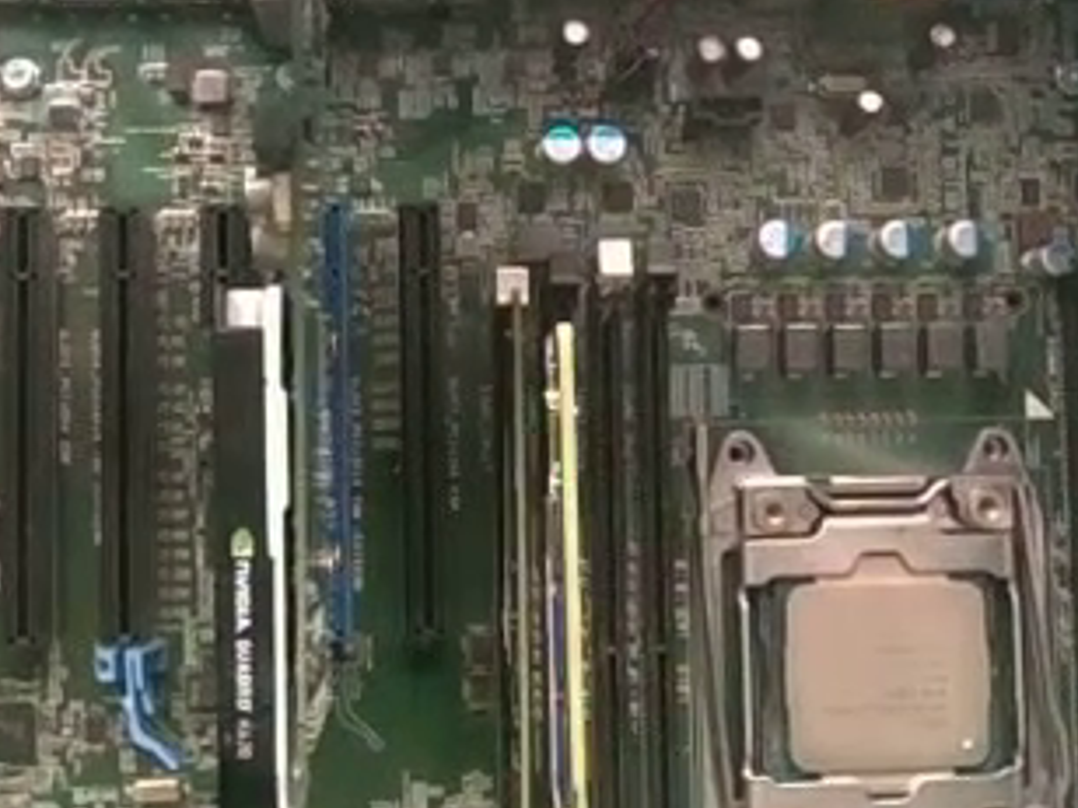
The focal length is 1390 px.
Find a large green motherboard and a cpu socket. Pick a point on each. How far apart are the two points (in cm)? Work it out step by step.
Large green motherboard: at (862, 194), depth: about 30.2 cm
Cpu socket: at (880, 711), depth: about 28.8 cm
Offset in the image plane: about 11.0 cm
Depth offset = 30.2 - 28.8 = 1.4 cm
Straight-line distance = sqrt(offset in the image plane^2 + depth offset^2) = sqrt(11.0^2 + 1.4^2) = 11.1 cm
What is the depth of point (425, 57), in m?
0.30
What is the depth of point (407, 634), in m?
0.29
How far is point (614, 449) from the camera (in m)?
0.29
